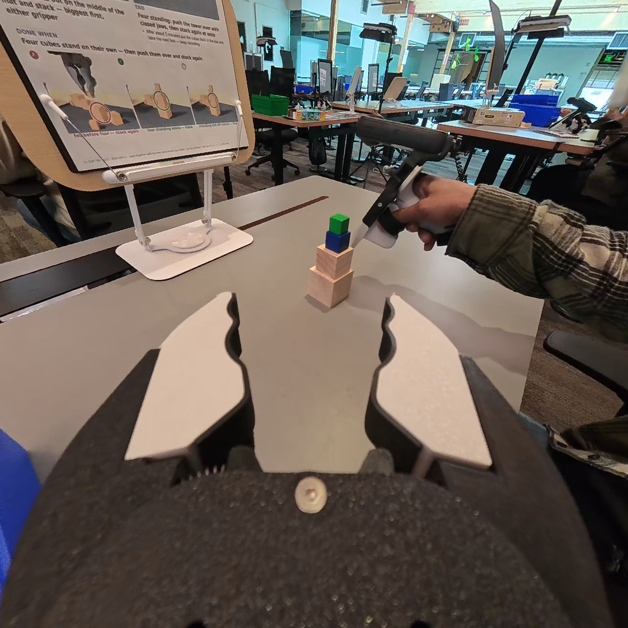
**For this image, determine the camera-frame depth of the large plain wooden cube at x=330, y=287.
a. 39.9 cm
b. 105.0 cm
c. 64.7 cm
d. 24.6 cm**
a. 39.9 cm

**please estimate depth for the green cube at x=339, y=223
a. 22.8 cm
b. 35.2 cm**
b. 35.2 cm

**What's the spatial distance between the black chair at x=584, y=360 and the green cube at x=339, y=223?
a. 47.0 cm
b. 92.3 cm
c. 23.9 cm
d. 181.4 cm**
a. 47.0 cm

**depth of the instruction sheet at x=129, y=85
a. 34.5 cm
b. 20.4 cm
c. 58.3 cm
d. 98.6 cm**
a. 34.5 cm

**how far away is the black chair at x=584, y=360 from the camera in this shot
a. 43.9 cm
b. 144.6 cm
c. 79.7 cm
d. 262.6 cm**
a. 43.9 cm

